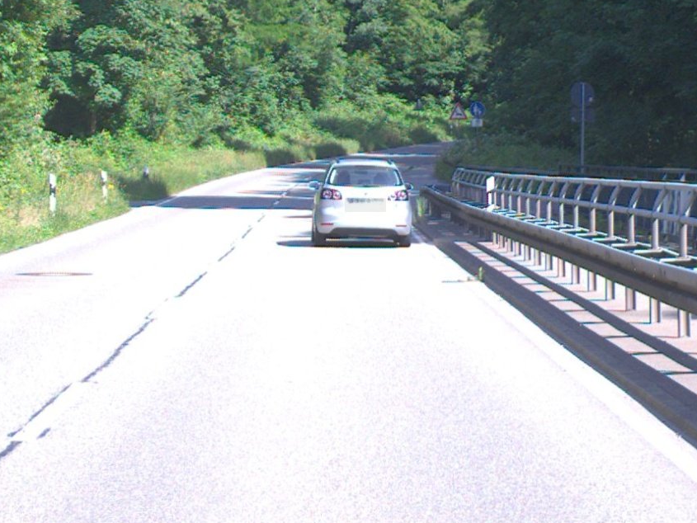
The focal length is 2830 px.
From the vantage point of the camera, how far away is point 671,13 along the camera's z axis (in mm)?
73251

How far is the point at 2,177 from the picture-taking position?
52.2m

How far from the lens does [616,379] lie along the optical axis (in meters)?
19.7

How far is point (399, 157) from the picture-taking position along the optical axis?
49.4 metres

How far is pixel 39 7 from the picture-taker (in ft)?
195

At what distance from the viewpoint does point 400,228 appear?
4895 cm
